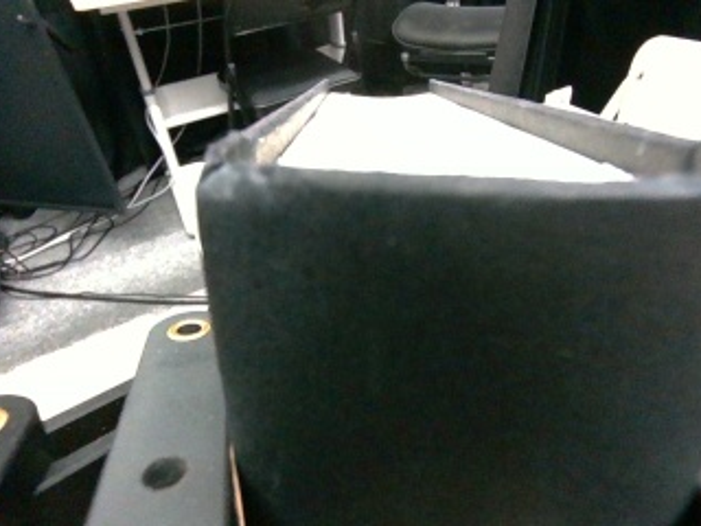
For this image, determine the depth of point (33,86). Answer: Roughly 131.5 centimeters.
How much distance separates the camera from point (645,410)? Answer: Roughly 4.7 centimeters.
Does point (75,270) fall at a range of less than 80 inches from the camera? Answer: Yes.
